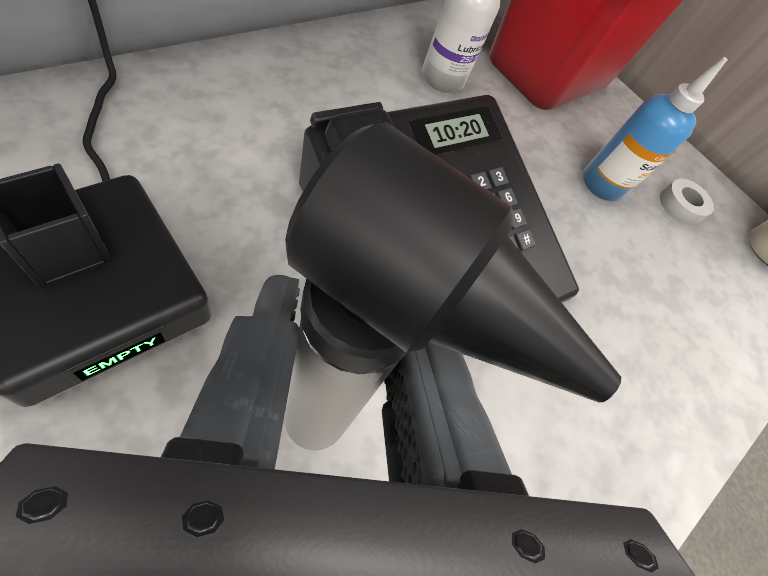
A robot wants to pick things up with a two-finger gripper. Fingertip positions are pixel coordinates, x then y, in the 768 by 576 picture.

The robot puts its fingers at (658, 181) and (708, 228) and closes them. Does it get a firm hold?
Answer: Yes

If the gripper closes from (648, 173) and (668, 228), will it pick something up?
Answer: No

